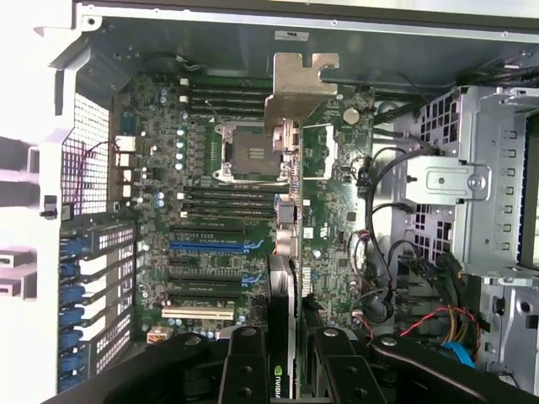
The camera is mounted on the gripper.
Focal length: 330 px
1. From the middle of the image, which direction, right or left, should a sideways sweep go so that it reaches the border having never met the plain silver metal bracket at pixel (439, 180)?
left
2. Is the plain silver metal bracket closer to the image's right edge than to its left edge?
yes
